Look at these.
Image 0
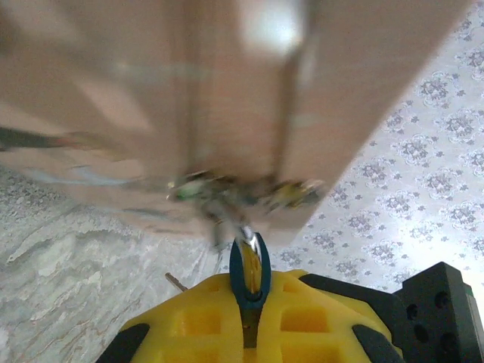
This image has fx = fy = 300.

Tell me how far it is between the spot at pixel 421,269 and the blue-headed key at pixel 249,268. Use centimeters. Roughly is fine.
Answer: 71 centimeters
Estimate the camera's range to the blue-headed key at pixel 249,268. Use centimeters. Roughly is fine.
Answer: 8 centimeters
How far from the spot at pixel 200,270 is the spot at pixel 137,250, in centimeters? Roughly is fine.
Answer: 27 centimeters
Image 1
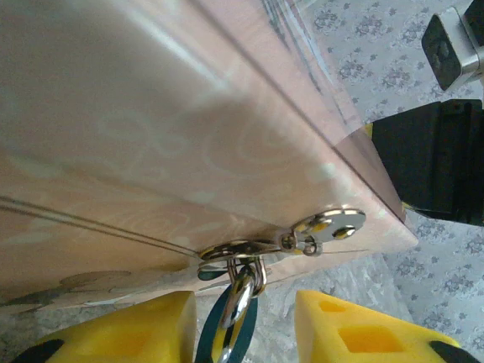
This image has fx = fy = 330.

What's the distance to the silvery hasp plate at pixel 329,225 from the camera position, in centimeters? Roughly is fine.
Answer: 9 centimeters
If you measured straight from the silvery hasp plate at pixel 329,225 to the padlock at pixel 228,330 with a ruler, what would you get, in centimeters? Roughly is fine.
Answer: 4 centimeters
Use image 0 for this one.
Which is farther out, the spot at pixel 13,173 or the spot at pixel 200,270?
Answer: The spot at pixel 200,270
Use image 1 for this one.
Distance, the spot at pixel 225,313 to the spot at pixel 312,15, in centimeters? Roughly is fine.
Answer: 72 centimeters
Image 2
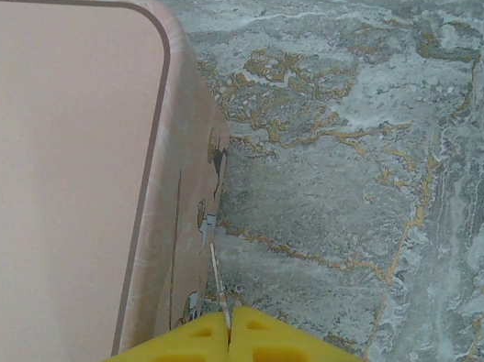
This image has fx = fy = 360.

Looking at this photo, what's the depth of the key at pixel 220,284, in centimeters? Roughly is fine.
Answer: 15 centimeters
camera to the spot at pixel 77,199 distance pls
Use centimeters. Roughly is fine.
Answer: 8 centimeters
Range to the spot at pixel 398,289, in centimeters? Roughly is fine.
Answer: 15 centimeters
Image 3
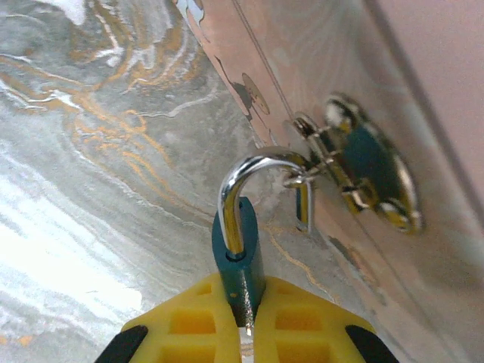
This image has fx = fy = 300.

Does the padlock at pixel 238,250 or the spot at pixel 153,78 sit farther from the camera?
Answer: The spot at pixel 153,78
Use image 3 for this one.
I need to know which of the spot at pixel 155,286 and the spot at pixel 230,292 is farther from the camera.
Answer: The spot at pixel 155,286
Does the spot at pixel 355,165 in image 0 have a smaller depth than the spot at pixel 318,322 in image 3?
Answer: No
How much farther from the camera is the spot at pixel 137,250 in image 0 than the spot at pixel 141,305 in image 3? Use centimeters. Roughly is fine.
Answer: 12 centimeters
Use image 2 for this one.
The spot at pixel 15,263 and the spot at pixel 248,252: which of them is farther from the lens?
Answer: The spot at pixel 248,252
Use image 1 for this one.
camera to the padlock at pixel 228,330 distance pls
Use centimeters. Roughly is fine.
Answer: 9 centimeters
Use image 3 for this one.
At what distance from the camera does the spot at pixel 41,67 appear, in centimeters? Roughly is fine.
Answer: 10 centimeters
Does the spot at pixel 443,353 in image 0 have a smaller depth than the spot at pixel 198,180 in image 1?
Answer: No
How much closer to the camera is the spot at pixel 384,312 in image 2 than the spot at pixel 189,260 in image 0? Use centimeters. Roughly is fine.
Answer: 25 centimeters
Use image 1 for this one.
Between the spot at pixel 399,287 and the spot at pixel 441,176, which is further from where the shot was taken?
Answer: The spot at pixel 399,287
